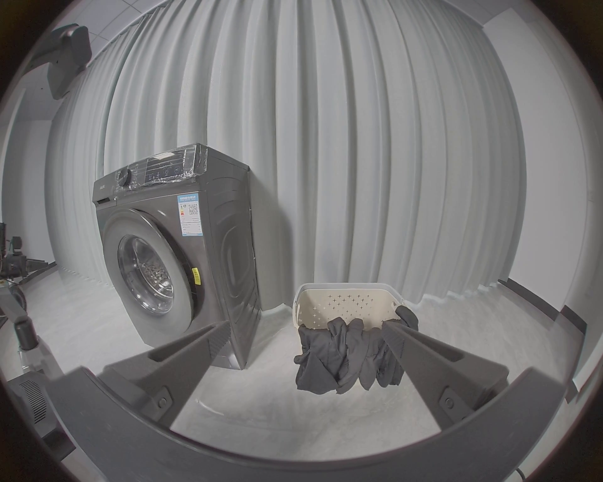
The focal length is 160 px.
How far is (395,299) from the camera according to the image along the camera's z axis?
1.804ft

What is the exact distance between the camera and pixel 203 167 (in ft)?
1.170

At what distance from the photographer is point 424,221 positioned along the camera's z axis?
822mm

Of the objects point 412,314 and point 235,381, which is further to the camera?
point 235,381

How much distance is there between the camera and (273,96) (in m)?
0.669

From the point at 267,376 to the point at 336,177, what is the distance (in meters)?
0.948

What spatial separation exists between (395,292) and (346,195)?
18.58 inches

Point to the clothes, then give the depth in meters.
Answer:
[341,357], 0.381 meters

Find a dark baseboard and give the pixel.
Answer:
(541, 301)

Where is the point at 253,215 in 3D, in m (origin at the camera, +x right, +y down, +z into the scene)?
(-0.235, -0.125, 0.781)

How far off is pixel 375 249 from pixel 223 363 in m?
0.894

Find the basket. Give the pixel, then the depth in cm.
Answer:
(351, 299), 64.7 cm

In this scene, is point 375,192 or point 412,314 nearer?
point 412,314

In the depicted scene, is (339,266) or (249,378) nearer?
(249,378)

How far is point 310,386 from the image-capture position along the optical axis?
38.7 cm

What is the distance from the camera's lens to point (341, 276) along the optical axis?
868 millimetres

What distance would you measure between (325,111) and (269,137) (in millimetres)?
315

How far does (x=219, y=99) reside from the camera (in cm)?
62.9

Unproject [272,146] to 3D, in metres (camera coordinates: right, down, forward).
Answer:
(-0.145, -0.473, 0.740)

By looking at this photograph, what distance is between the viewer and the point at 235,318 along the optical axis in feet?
1.801
